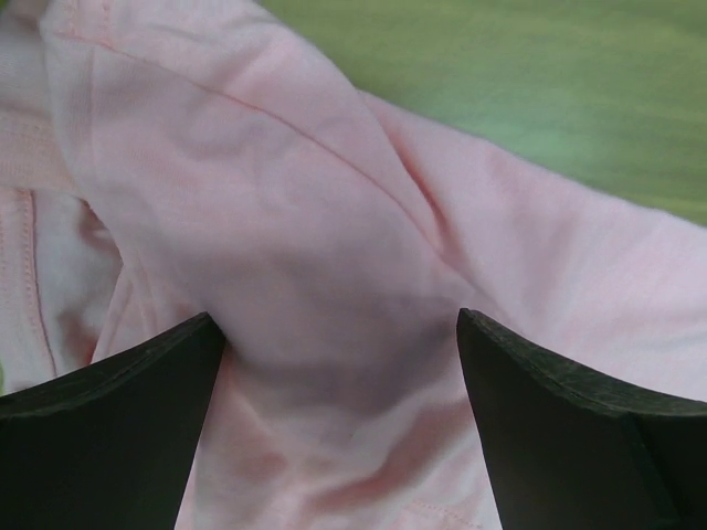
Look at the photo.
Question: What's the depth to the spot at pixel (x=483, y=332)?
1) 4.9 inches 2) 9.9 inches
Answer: 1

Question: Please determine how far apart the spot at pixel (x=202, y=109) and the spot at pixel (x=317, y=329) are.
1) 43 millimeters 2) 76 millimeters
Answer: 2

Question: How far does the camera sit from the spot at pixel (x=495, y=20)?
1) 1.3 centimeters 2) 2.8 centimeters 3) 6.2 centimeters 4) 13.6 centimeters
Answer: 4

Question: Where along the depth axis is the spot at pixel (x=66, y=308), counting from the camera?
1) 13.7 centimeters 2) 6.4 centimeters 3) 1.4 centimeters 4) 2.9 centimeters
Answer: 1

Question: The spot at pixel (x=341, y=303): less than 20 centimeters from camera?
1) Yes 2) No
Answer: 1

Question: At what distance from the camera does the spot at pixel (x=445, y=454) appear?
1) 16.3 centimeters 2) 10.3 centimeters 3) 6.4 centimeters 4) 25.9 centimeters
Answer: 1

